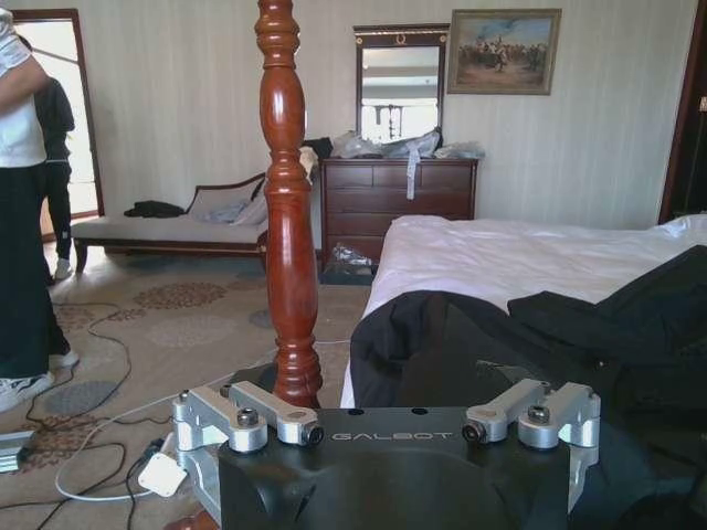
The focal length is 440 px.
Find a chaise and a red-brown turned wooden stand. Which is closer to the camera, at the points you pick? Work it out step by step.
Chaise: pixel (167, 226), depth ≈ 333.1 cm
Red-brown turned wooden stand: pixel (285, 211), depth ≈ 77.8 cm
Comparison: 77.8 < 333.1
Answer: red-brown turned wooden stand
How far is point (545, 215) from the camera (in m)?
3.71
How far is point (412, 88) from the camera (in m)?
3.54
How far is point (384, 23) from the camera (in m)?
3.48
